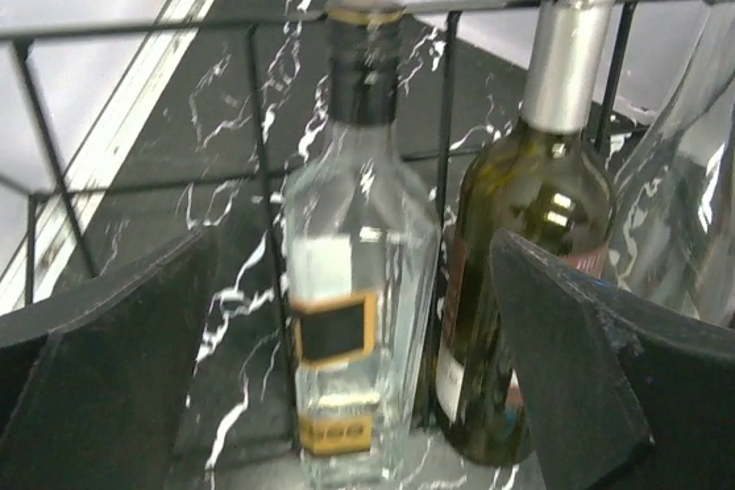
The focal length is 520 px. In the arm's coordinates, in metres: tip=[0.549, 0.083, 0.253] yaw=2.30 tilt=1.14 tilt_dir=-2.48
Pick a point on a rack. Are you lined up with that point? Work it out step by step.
Rack: at (20, 41)
Where the gripper would land, going straight down: (331, 264)
Offset right in the image ≈ -0.119 m
Offset up in the image ≈ 0.075 m
Image right, in the arm's axes = (cos(yaw), sin(yaw)) = (cos(2.30), sin(2.30)) = (-0.666, 0.746)
Image up, in the arm's axes = (-sin(yaw), cos(yaw)) = (-0.746, -0.666)
Move = offset right × image right + offset up × image up = -0.119 × (-0.666, 0.746) + 0.075 × (-0.746, -0.666) = (0.023, -0.139) m
New position = tip + move = (0.549, 0.083) + (0.023, -0.139) = (0.572, -0.056) m
Distance to move = √(0.023² + (-0.139)²) = 0.141 m
Lined up (within 0.02 m)? 0.141 ≥ 0.02, so no
